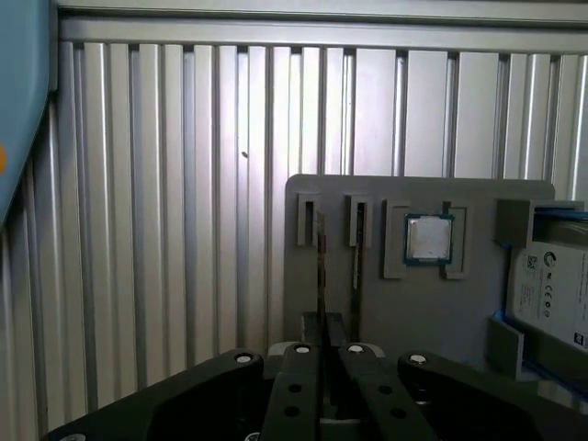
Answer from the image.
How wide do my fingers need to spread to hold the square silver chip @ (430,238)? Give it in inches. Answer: ~1.4 inches
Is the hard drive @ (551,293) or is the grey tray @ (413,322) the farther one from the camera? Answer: the grey tray
